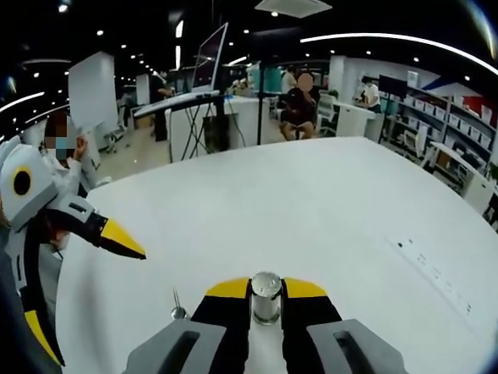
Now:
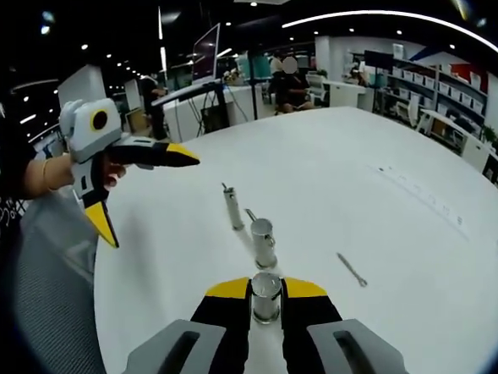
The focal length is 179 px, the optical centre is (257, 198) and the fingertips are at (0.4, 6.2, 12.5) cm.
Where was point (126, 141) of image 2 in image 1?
[62, 203]
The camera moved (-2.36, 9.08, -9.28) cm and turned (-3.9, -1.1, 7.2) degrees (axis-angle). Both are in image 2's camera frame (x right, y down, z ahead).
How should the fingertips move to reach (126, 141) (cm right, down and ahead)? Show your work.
In image 1: (62, 203)
Lens distortion: too large to triangulate
Depth ≈ 18.9 cm
Right of the camera ≈ -18.2 cm
Down from the camera ≈ -7.9 cm
From the fingertips = (right, down, depth) - fingertips = (-18.2, -7.9, 18.9) - (0.4, 6.2, 12.5) = (-18.6, -14.1, 6.4) cm
Between the fingers? no
